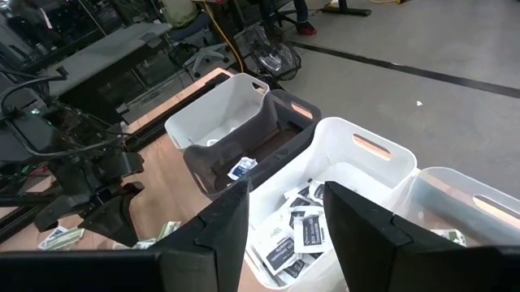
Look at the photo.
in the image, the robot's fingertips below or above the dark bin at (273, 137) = below
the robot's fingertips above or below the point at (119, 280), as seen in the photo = above
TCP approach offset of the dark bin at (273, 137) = 367 mm
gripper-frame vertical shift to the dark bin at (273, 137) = down 102 mm
